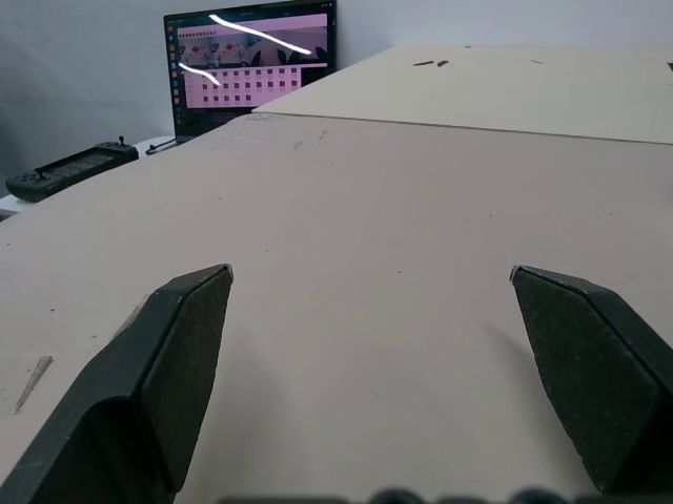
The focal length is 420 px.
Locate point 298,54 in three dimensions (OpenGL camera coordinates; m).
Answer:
(-0.069, 0.343, -0.715)

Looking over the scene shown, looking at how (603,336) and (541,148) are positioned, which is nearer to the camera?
(603,336)

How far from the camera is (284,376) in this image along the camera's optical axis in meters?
0.116

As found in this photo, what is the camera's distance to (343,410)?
107 millimetres

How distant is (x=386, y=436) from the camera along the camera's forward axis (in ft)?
0.329

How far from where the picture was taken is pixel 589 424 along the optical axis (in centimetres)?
7.5

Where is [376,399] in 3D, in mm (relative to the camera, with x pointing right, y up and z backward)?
(10, -38, -109)

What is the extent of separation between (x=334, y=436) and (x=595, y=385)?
58mm

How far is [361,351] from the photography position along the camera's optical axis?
0.405 ft

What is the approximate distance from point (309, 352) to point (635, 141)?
0.258 meters

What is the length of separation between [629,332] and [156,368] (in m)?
0.075

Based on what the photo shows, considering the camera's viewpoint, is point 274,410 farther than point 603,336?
Yes

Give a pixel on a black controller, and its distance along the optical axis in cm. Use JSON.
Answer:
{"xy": [67, 167], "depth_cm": 78.4}

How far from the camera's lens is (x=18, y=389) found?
11.8 cm

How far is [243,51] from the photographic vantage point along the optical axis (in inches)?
29.24

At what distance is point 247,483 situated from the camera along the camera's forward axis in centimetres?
8.9

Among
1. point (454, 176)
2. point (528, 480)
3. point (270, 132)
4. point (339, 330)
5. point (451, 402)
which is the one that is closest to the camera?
point (528, 480)

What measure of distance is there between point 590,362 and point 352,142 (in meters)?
0.245
